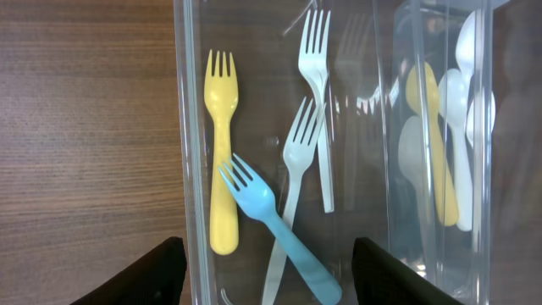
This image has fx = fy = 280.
[INFO] L/R offset to the yellow fork seen at (x=222, y=169): left: 1.4 inches
[INFO] L/R of the white fork seen at (x=291, y=177) w.r.t. gripper: right
[INFO] the blue fork seen at (x=275, y=229) distance to camera: 8.5 inches
